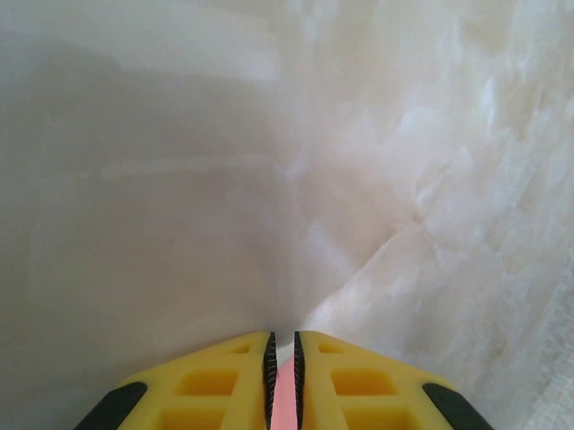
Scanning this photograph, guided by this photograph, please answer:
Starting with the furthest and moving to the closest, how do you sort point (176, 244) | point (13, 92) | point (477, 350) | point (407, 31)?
point (477, 350), point (407, 31), point (176, 244), point (13, 92)

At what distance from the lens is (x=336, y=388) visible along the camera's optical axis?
6.9 cm

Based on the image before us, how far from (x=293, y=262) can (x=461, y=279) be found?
9.1cm

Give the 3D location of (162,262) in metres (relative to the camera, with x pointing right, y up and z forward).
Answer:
(-0.024, -0.009, 0.072)

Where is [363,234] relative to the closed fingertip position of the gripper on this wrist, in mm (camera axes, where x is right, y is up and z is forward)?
(24, 29, 11)

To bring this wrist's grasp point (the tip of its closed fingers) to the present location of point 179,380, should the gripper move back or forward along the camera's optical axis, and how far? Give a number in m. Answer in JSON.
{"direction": "back", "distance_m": 0.027}

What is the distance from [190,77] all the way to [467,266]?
13.3cm

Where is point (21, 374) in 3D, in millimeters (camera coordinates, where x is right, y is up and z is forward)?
(-46, -28, 62)

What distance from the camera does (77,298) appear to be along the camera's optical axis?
2.54 inches

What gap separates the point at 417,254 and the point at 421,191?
0.02 metres

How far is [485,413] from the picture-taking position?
0.667 ft

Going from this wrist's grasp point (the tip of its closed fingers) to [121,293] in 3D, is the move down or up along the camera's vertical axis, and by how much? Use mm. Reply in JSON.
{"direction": "up", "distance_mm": 19}

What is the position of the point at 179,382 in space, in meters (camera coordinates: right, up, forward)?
(-0.019, -0.031, 0.067)

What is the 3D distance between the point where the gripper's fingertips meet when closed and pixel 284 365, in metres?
0.009

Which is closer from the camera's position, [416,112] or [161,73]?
[161,73]

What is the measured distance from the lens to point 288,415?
0.346 ft

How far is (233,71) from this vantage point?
0.07m

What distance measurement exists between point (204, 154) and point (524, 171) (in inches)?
5.92

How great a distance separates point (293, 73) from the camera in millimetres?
78

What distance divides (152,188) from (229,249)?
2.2 cm

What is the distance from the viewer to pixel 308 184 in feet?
0.29

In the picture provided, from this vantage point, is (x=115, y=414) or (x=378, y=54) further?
(x=378, y=54)

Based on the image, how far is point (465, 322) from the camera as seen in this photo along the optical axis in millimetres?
160

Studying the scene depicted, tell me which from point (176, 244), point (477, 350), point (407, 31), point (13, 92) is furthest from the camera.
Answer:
point (477, 350)

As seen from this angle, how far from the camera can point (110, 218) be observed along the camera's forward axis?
0.07 meters

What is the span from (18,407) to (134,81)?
0.204 ft

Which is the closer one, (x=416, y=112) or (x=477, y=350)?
(x=416, y=112)
